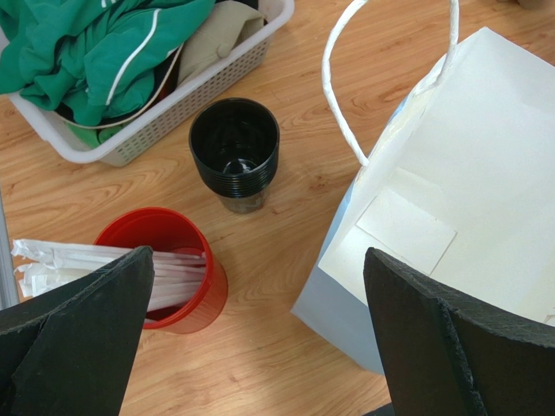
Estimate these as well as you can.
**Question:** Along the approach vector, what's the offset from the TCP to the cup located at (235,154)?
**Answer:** 255 millimeters

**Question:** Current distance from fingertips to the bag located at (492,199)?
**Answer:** 329 millimeters

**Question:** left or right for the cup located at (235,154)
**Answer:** Left

